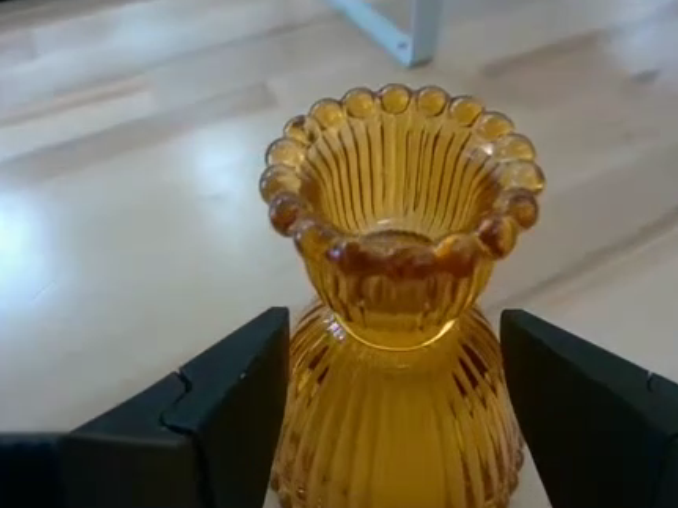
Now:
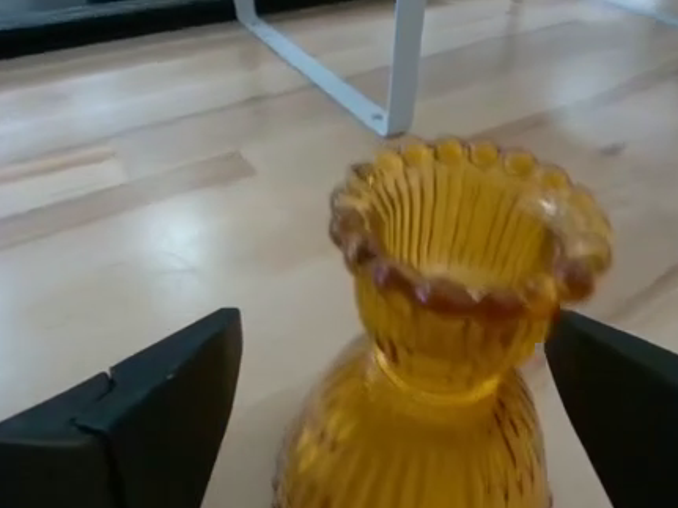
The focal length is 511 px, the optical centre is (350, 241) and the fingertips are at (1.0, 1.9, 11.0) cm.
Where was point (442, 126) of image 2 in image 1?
[472, 53]
